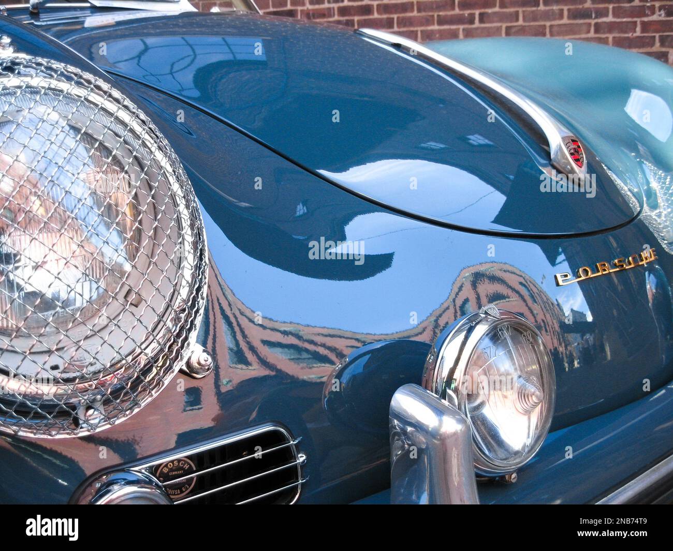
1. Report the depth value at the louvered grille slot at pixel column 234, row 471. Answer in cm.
90.6 centimetres.
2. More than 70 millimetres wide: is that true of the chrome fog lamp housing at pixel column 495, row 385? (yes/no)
Yes.
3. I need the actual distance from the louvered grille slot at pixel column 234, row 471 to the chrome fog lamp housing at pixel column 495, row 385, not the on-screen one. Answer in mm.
227 millimetres.
